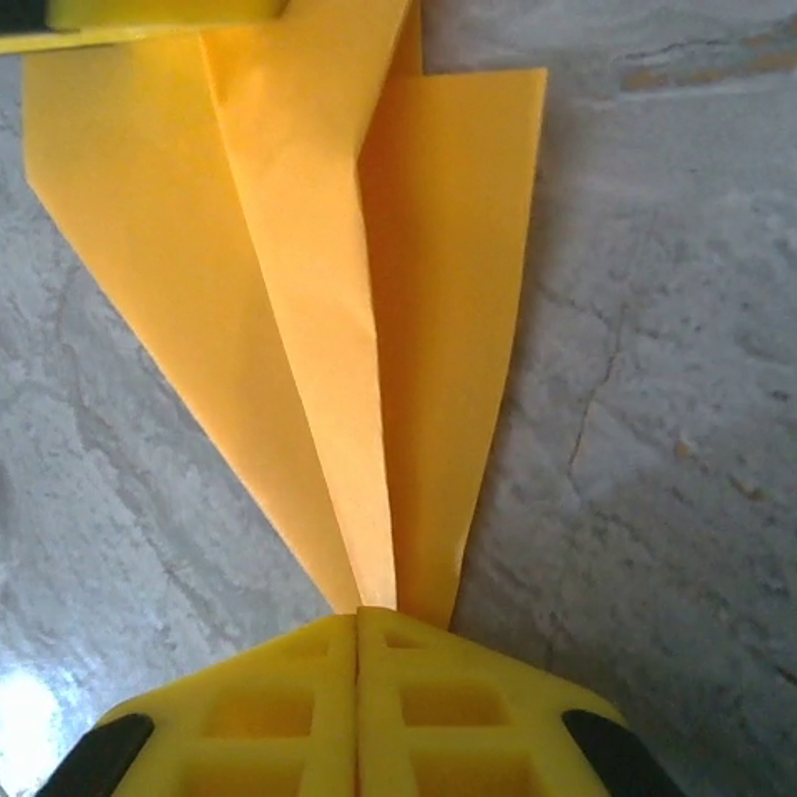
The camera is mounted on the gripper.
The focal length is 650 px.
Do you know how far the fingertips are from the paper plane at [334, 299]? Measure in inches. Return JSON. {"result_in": 1.9}
